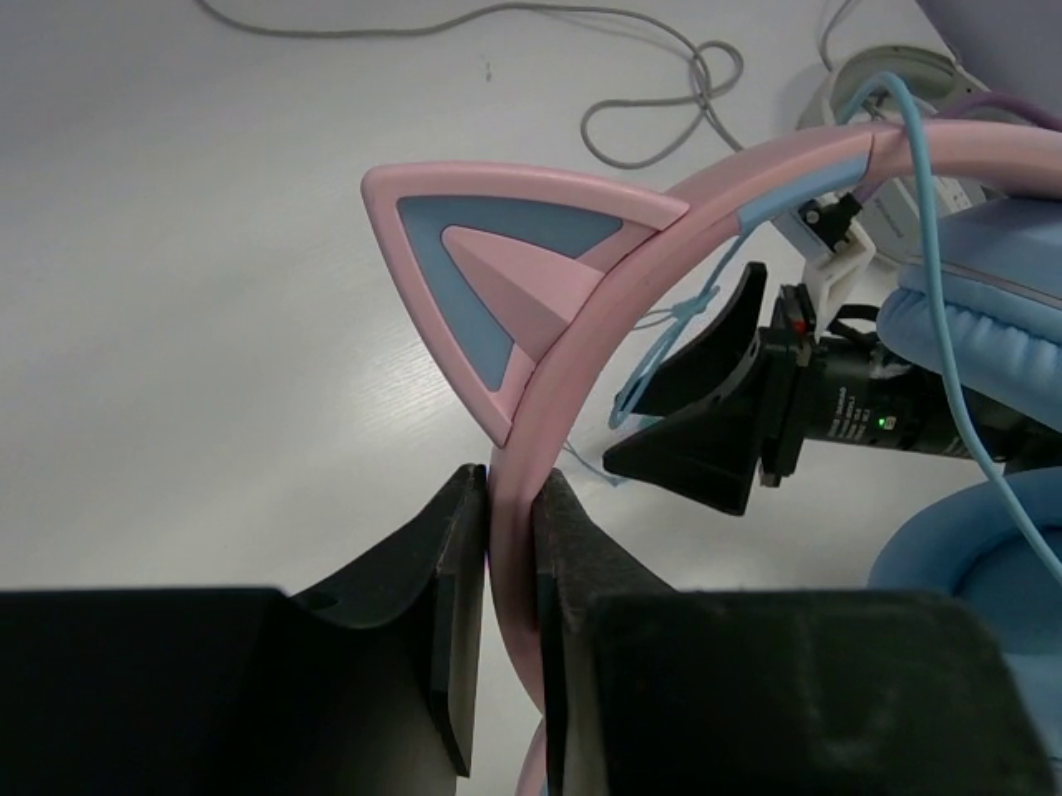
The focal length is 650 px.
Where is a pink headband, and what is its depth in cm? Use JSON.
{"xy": [566, 315], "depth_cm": 11.0}
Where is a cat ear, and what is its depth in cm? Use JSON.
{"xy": [500, 249], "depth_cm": 10.6}
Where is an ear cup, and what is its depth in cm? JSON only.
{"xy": [1001, 247], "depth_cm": 11.7}
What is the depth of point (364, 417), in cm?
45.0
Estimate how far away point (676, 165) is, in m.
0.548
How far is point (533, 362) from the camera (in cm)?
11.4
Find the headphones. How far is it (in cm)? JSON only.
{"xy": [525, 269], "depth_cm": 10.7}
